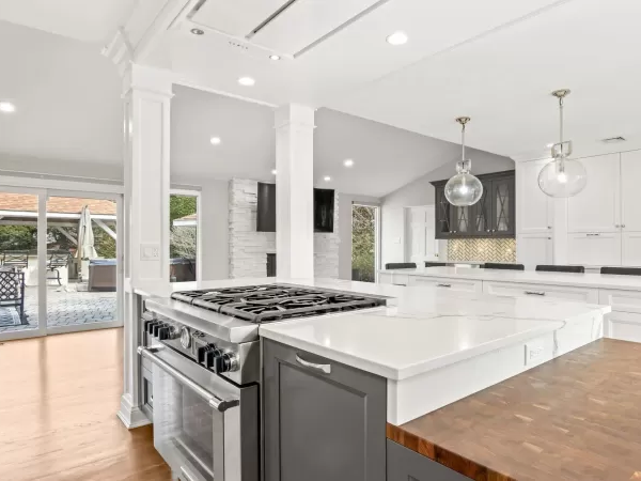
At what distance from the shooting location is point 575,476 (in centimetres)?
68

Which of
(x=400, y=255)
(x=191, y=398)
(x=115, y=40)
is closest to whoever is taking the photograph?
(x=191, y=398)

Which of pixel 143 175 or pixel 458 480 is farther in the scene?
pixel 143 175

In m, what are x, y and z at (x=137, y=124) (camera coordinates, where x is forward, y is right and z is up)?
(2.84, -1.17, 0.75)

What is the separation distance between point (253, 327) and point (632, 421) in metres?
1.04

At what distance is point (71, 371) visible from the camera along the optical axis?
4114 mm

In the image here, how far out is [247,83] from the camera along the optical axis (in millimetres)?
3133

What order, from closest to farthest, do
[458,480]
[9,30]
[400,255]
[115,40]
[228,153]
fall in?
[458,480], [115,40], [9,30], [228,153], [400,255]

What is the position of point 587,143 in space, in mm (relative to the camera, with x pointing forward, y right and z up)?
(4972, 3241, 1176)

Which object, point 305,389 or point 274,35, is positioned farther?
point 274,35

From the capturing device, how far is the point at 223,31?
2252 mm

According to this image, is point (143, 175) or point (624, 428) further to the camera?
point (143, 175)

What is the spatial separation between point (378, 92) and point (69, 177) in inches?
165

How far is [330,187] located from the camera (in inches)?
302

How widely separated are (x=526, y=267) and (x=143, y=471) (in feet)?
17.7

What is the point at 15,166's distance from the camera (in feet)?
17.4

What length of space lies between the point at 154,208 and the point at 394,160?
201 inches

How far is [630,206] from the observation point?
4.84 metres

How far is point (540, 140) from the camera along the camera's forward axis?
5039mm

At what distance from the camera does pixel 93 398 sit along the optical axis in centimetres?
342

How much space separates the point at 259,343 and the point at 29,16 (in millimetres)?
2280

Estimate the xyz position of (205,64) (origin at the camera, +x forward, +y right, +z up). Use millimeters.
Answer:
(2796, -729, 1126)

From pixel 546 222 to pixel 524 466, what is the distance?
223 inches
